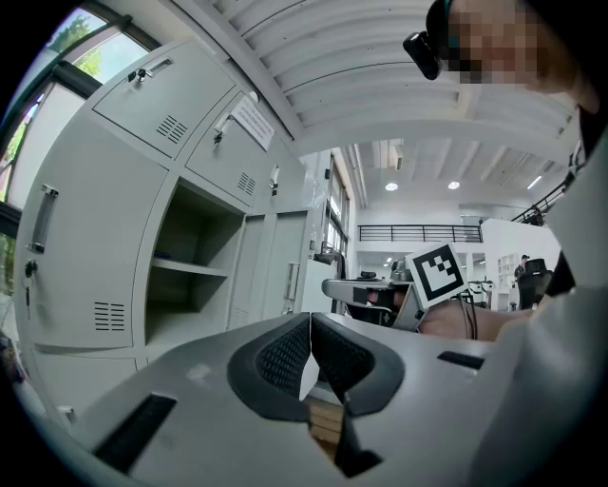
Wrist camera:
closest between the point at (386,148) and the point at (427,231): point at (386,148)
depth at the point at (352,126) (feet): 4.0
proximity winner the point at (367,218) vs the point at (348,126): point at (348,126)
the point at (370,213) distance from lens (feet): 20.0
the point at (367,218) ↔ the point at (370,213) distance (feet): 0.9
